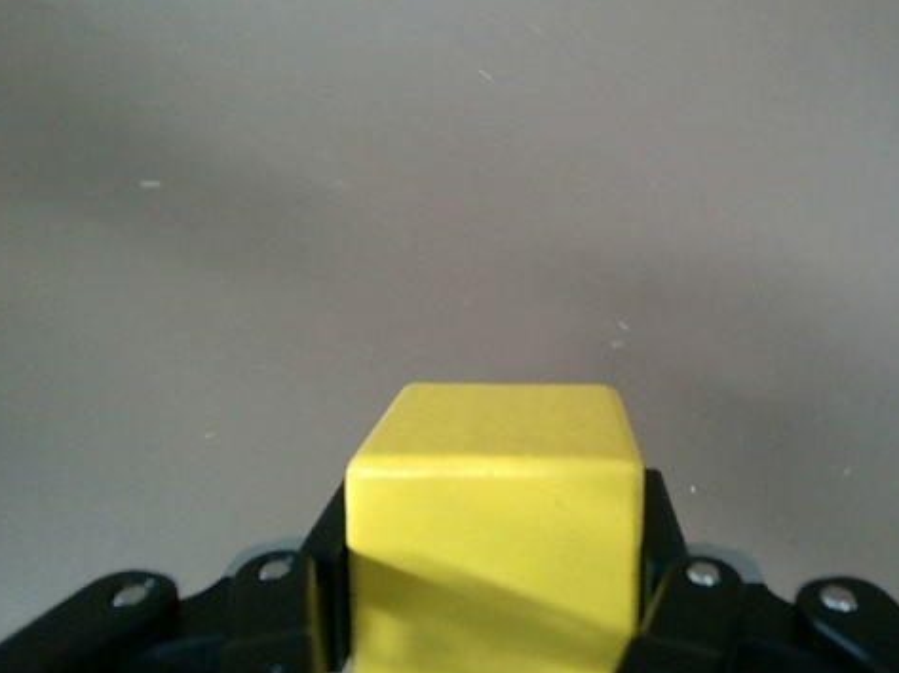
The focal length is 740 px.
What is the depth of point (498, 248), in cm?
38.5
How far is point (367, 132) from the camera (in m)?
0.38
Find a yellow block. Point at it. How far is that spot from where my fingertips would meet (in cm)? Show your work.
Where the fingertips would meet: at (511, 508), depth ≈ 16.4 cm
Yellow block: at (498, 495), depth ≈ 12.2 cm
Forward = object depth - fingertip depth = 12.2 - 16.4 = -4.2 cm
Right of the fingertips ≈ 0.1 cm
Down from the fingertips ≈ -1.8 cm
Straight-line distance = sqrt(forward^2 + right^2 + down^2) = sqrt((-4.2)^2 + 0.1^2 + (-1.8)^2) = 4.6 cm
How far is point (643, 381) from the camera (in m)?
0.40
